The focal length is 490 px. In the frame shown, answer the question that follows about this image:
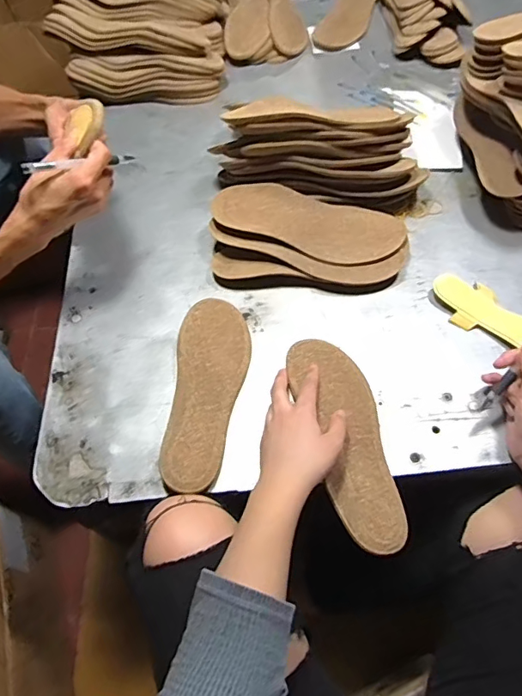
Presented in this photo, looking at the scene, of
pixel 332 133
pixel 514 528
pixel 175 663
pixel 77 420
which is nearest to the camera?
pixel 175 663

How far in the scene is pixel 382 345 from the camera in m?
0.61

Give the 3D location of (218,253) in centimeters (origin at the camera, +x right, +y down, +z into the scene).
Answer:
(-5.8, -13.0, 67.5)

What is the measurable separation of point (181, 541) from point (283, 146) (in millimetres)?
504

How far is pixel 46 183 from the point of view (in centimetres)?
52.4

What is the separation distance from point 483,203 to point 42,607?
0.93m

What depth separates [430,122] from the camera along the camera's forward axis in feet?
2.69

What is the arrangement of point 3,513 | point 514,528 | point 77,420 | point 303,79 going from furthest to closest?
point 303,79 → point 3,513 → point 77,420 → point 514,528

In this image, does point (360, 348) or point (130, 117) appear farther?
point (130, 117)

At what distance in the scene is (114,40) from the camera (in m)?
0.82

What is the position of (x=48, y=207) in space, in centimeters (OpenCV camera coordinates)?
(-23.0, -15.2, 53.1)

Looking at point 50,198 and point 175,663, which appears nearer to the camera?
point 175,663

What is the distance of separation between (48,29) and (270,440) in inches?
30.73

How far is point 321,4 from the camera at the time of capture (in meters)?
1.04

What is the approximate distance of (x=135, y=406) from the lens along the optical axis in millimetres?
586

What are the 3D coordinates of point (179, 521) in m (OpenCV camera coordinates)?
(-0.078, 0.165, 0.469)

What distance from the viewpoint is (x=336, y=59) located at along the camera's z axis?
0.92 meters

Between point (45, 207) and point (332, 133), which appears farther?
point (332, 133)

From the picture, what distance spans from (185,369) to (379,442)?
23.6 centimetres

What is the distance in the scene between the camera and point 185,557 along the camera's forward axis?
440 millimetres

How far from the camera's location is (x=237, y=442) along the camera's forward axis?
54.4cm

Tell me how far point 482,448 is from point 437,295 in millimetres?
199

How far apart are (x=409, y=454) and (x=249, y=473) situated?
0.17 m
